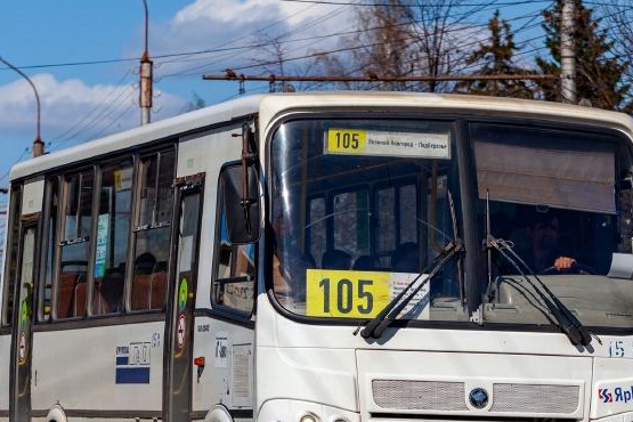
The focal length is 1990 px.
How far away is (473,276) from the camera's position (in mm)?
12608

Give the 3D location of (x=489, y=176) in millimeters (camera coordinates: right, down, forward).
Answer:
(1119, -224, 12869)

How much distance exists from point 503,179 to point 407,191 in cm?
66

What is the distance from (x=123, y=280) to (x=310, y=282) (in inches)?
127

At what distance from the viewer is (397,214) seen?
12617 millimetres

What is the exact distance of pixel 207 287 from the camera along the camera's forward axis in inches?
530

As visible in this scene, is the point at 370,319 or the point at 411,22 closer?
the point at 370,319

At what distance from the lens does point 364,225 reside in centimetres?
1252

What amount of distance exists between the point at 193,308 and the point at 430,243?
1.99m

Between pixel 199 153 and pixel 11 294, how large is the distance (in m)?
4.85

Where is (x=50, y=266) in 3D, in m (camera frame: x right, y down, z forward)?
(-2.29, 0.48, 17.19)

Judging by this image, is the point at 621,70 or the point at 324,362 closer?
the point at 324,362

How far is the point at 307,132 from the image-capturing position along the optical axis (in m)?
12.8

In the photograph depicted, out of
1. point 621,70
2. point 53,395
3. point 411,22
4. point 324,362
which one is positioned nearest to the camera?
point 324,362

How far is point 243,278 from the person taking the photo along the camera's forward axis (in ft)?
41.9

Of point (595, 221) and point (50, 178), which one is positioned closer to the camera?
point (595, 221)

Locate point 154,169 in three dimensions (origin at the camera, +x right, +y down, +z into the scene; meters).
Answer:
(-1.21, -0.31, 14.94)

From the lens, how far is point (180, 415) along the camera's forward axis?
1384 centimetres

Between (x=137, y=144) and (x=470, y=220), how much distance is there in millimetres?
3556

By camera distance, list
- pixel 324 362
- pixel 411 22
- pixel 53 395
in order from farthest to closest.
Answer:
pixel 411 22 > pixel 53 395 > pixel 324 362

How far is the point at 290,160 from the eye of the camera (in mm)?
12688

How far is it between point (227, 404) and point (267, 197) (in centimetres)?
139

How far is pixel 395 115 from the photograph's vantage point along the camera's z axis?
12.9 m
